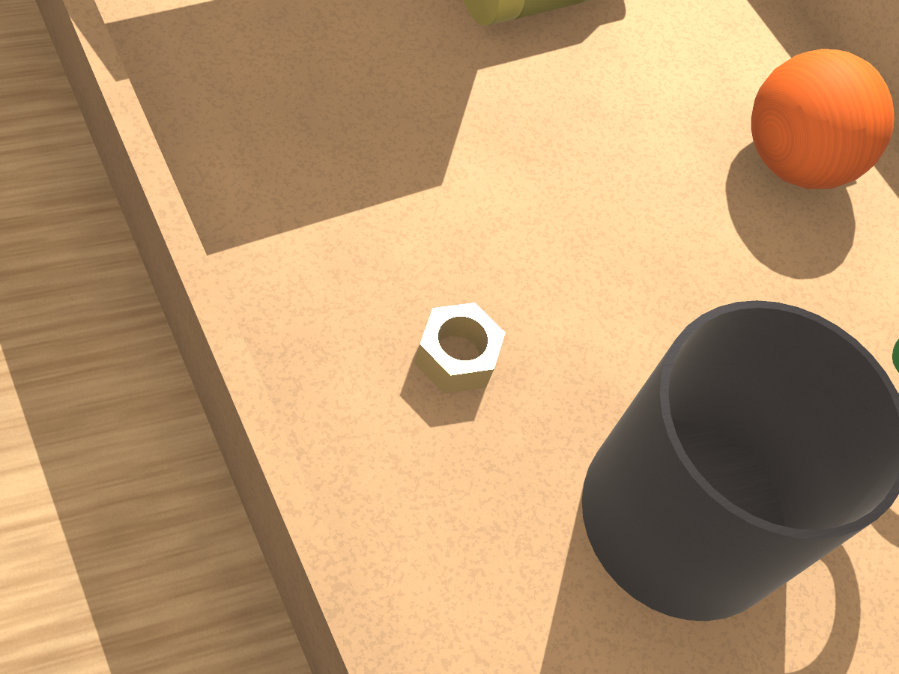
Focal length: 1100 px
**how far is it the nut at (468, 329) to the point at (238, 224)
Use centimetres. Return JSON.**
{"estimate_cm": 11.2}

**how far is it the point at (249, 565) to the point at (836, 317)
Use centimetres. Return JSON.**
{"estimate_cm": 29.0}

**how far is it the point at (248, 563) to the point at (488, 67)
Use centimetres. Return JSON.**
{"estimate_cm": 27.8}

